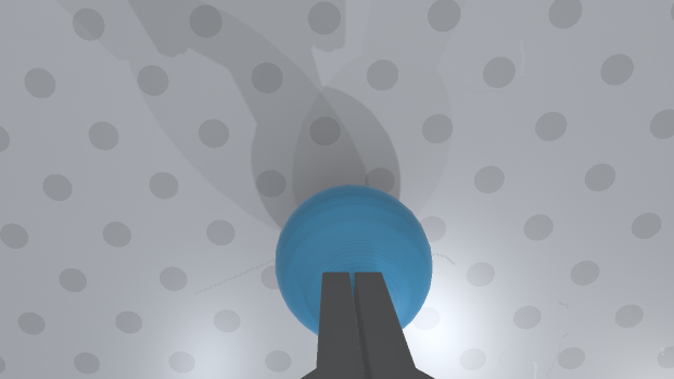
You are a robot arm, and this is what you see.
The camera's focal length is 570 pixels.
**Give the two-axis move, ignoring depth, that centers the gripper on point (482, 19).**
4 centimetres to the right, then 6 centimetres up.

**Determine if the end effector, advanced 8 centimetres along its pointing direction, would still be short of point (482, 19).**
Nope.

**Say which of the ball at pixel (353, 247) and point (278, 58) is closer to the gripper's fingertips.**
The ball at pixel (353, 247).

